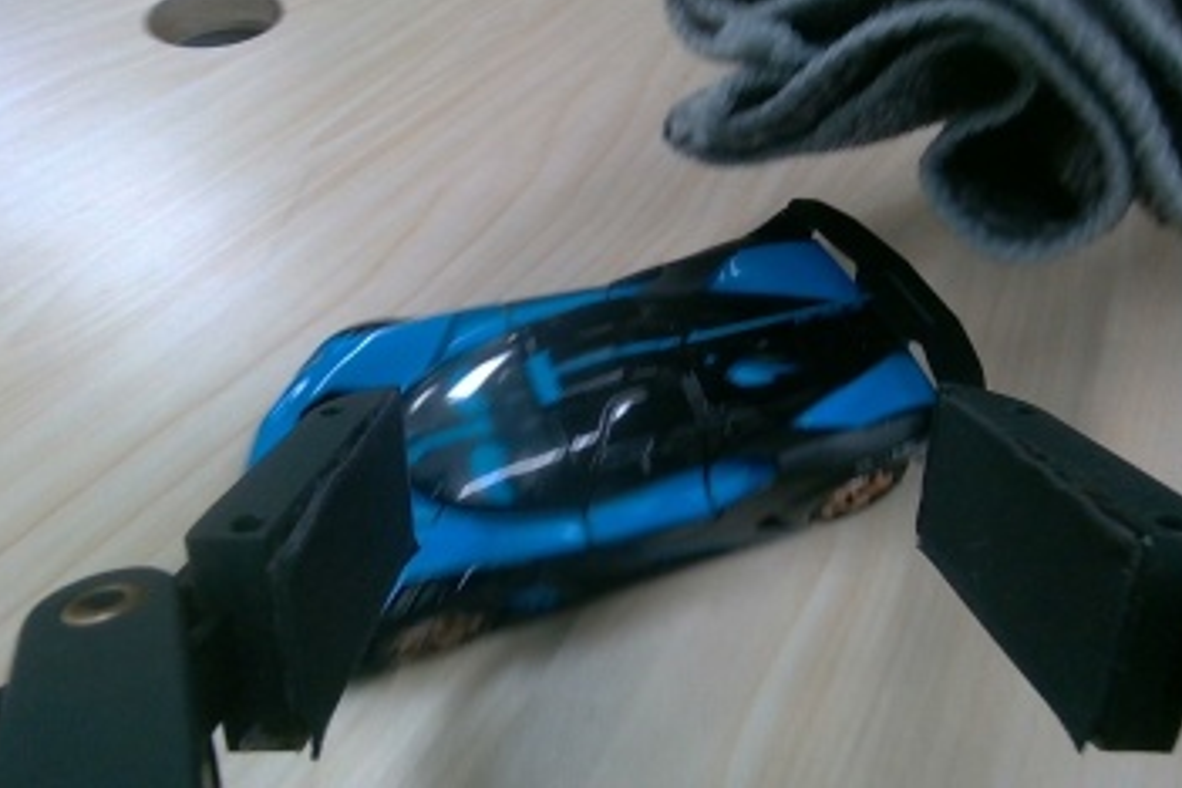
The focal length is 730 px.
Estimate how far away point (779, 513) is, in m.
0.150
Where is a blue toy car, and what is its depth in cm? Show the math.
Location: (678, 409)
Edges: (576, 289), (669, 567)
Apparent size = √((669 − 576)² + (567 − 289)²) = 293 px
Real size ≈ 6.2 cm
Depth = focal length × real size / apparent size = 730 × 6.2 / 293 = 15.4 cm
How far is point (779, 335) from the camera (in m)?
0.156
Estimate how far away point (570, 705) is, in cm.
13.8
